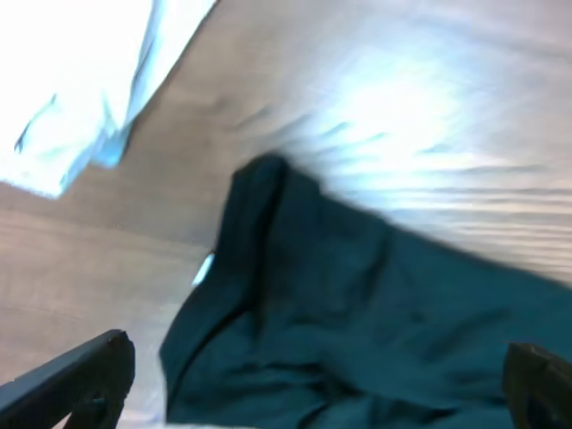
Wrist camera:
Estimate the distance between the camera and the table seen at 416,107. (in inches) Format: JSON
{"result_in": 11.7}
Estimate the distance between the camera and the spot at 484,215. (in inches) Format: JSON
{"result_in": 12.3}
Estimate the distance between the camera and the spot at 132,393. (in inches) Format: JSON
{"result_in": 13.9}
